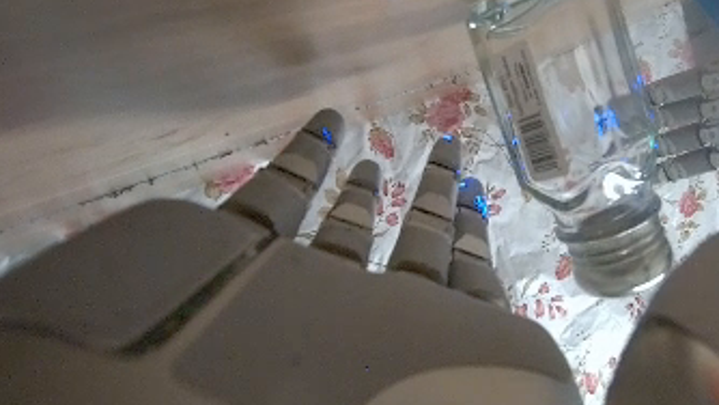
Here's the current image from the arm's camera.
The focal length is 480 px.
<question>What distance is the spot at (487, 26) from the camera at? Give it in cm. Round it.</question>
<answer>14 cm.</answer>
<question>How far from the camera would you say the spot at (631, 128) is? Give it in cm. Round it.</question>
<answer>13 cm.</answer>
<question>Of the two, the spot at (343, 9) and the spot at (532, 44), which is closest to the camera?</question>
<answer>The spot at (343, 9).</answer>
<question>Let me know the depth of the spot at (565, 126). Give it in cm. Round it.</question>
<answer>13 cm.</answer>
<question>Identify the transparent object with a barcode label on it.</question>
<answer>It is a clear glass bottle or jar.</answer>
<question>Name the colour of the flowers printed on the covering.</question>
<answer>Red or pinkish red.</answer>
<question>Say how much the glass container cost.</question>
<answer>Can't tell from the photo.</answer>
